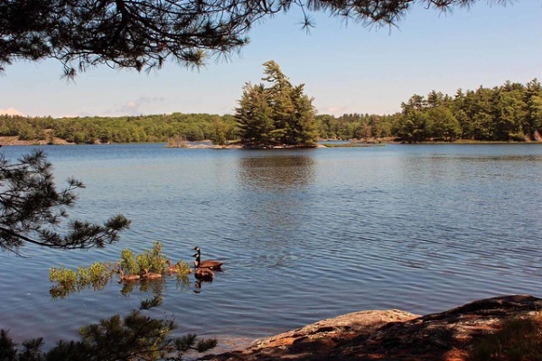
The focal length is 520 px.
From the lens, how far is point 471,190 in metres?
30.4

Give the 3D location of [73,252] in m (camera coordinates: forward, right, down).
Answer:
(16.05, -6.09, 2.22)

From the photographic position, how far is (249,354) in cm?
701

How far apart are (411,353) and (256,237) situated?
13207mm

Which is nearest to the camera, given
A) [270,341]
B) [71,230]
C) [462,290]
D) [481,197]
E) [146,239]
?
[71,230]

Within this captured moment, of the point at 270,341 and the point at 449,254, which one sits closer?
the point at 270,341

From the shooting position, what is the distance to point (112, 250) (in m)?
16.5

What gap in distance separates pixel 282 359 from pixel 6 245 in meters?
3.43

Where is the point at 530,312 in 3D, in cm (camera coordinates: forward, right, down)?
(562, 281, 143)

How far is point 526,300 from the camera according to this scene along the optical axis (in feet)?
21.6

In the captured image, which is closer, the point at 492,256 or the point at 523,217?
the point at 492,256

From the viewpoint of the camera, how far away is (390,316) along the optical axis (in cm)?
814

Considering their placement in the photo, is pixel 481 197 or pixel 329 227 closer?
pixel 329 227

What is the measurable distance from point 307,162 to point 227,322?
4922 cm

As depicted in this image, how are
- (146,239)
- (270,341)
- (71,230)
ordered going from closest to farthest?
(71,230), (270,341), (146,239)

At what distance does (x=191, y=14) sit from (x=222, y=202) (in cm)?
2120

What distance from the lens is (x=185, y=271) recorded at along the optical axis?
13.3m

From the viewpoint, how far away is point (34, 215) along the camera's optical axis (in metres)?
5.61

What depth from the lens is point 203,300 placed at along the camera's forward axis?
37.2 feet

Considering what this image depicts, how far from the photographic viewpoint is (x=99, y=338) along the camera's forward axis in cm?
518

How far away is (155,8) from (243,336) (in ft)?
18.1

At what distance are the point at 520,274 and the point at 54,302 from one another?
1087 cm

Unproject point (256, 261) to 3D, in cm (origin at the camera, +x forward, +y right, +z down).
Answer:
(1488, -43, 231)
